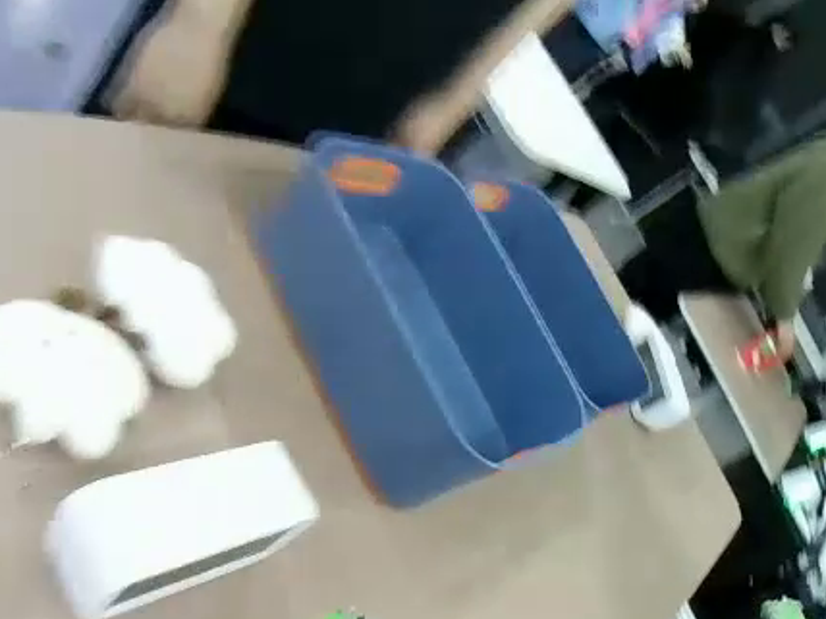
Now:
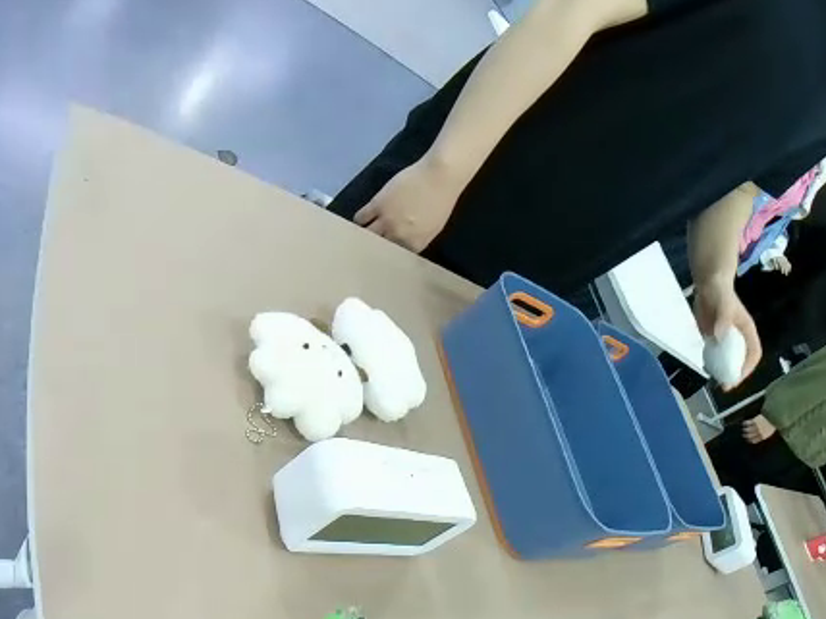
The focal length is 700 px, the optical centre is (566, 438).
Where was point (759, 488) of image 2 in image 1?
[682, 300]
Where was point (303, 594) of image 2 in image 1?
out of view
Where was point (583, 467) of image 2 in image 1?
[470, 355]
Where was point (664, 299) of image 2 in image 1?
[551, 114]
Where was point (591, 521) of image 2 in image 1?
[476, 461]
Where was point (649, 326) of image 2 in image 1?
[536, 147]
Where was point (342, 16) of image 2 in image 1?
out of view
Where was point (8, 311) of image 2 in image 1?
out of view
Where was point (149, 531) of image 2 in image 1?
out of view
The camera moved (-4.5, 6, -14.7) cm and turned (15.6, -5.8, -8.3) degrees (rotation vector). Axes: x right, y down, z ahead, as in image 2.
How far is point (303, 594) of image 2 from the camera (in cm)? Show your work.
In image 1: out of view, so can't triangulate
Depth ≈ 41.1 cm
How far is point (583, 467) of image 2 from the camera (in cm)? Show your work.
In image 1: (470, 355)
Lens distortion: small
With the camera's turn undone = (470, 355) rotated by (-15.6, 5.8, 8.3) degrees = (541, 538)
Parallax in y = 538 − 467 = 71 px
Pixels from centre = 538 − 438 = 100 px
Depth = (focal length × move down − pixels from centre × move ahead) ÷ parallax = (700 × 6 − 100 × (-14.7)) ÷ 71 = (4200 − (-1470)) ÷ 71 = 5670 ÷ 71 = 79.9 cm
